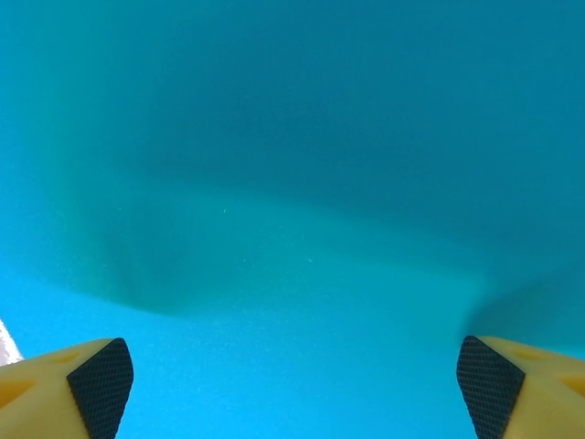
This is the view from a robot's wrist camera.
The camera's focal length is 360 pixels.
How long would a straight line from the paper @ (292, 183) to pixel (509, 401) be?
Answer:
2.5 inches.
Distance from camera to the paper @ (292, 183): does it exceed 2 inches? (yes/no)
Answer:
Yes.
If I'm looking through this camera, how far away is pixel (129, 414)?
Answer:
5.0 inches.
What is the depth value of pixel (261, 35)?
Answer:
2.6 inches.
Can you tell how far pixel (456, 132) is from the camera?
Answer:
2.8 inches.
Does pixel (271, 80) lie beyond 4.7 inches of the camera? (yes/no)
Answer:
No.
Depth to pixel (388, 80), please.
Answer:
2.7 inches.
I'd like the distance from the camera to pixel (509, 401).
Answer:
2.9 inches.
